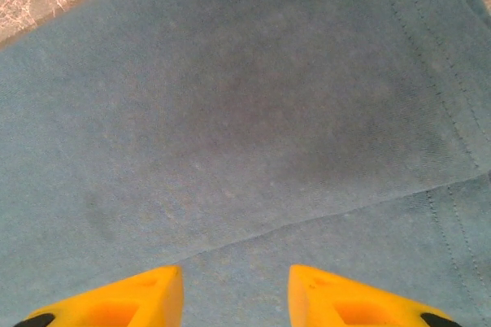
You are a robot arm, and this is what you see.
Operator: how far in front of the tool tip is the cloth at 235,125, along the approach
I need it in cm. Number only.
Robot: 5.7
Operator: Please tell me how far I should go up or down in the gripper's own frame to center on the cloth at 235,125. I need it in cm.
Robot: up 2.7
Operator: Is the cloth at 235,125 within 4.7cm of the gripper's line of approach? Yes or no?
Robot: yes
